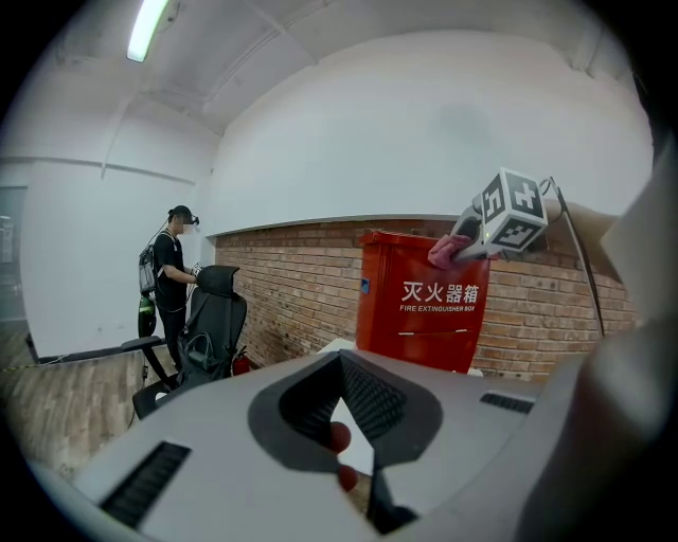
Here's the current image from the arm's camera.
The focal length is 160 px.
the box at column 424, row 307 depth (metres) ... 0.333
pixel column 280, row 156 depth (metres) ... 1.016
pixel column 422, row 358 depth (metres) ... 0.342
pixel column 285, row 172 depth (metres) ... 0.982
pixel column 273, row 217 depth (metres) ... 1.036
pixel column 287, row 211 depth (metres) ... 0.968
